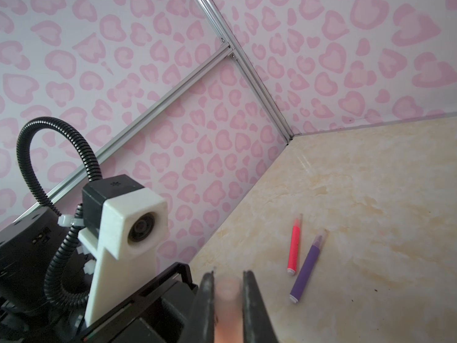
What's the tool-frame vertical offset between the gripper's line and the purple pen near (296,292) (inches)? down: 9.4 inches
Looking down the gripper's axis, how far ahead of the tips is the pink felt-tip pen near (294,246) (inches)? approximately 9.4 inches
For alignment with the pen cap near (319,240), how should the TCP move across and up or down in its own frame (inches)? right: 7.0 inches, down: 8.0 inches
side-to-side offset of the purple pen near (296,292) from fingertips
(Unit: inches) right: 4.7 inches
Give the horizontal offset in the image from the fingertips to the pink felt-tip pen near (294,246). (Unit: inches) right: 5.5 inches
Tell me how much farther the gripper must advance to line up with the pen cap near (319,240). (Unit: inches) approximately 8.8 inches
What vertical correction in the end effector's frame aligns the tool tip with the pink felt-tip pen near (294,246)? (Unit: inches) down: 9.1 inches
